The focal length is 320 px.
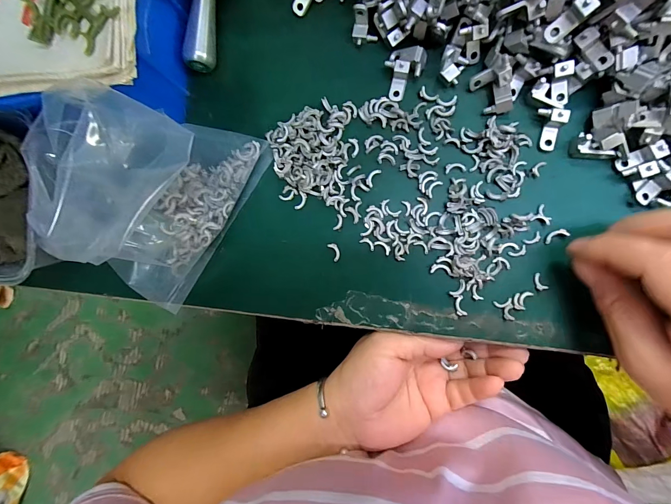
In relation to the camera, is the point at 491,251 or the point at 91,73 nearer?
the point at 91,73

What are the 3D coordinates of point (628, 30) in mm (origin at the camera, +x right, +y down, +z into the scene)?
(153, -115, 165)

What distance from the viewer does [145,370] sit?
1.214 m

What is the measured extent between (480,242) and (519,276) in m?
0.032

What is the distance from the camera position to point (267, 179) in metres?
0.232

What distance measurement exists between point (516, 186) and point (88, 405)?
1.671m

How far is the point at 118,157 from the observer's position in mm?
141

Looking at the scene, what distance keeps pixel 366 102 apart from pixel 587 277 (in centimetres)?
17.1

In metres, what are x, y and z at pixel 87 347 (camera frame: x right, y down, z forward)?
(-0.937, 0.360, 1.202)

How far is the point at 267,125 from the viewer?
9.10 inches

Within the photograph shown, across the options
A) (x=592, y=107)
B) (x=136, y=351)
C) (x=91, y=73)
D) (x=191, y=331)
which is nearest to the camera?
(x=91, y=73)

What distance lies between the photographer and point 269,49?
240 mm

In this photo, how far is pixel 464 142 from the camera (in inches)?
8.29

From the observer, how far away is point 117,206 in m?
0.166

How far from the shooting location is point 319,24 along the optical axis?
23.0cm

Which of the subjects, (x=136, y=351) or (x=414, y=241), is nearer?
(x=414, y=241)

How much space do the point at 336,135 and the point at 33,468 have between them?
2.139 meters

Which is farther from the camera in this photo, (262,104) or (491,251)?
(262,104)

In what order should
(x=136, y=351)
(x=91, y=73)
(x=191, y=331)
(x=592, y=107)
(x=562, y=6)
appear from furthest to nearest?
(x=136, y=351)
(x=191, y=331)
(x=592, y=107)
(x=562, y=6)
(x=91, y=73)

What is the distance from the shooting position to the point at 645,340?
0.502 ft

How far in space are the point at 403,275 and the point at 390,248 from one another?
2.1 cm

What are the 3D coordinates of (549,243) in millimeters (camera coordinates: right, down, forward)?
(137, -6, 203)

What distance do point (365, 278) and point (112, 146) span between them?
15.9 centimetres
